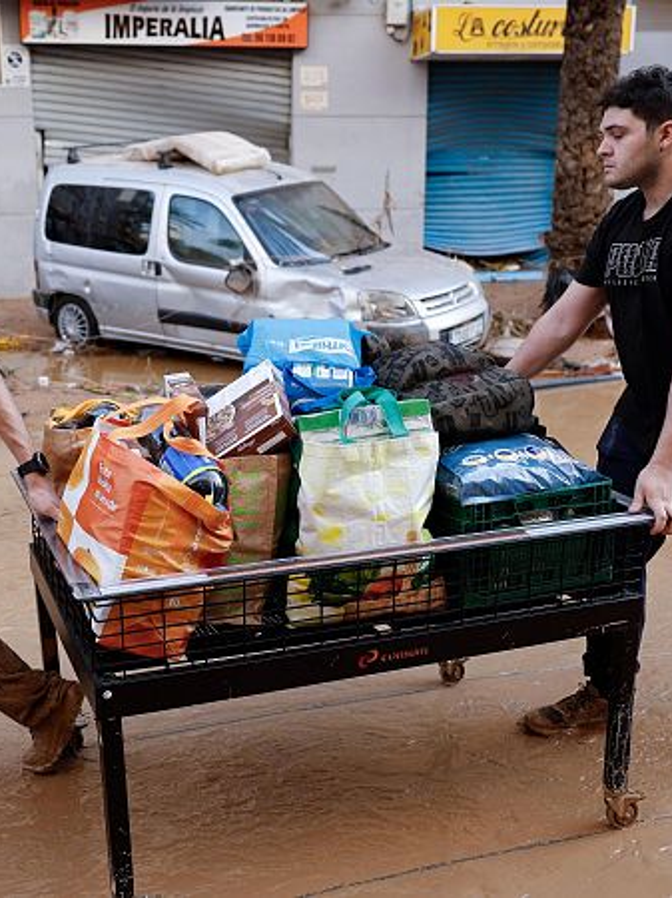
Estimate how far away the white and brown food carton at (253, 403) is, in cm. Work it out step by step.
Edges: (264, 360), (264, 454)
Physical size ~ 23.1 cm
Size in the image = 454 - 360 = 94 px
Focal length ~ 1130 px
Distance = focal length * physical size / size in the image = 1130 * 23.1 / 94 = 277.7 cm
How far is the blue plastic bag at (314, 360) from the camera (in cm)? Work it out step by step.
Edges: (244, 370), (373, 370)
Physical size ~ 34.7 cm
Size in the image = 373 - 244 = 129 px
Distance = focal length * physical size / size in the image = 1130 * 34.7 / 129 = 304.0 cm
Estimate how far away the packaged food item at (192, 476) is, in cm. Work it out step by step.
Edges: (164, 449), (228, 493)
Physical size ~ 18.0 cm
Size in the image = sqrt((228 - 164)**2 + (493 - 449)**2) = 78 px
Distance = focal length * physical size / size in the image = 1130 * 18.0 / 78 = 260.8 cm
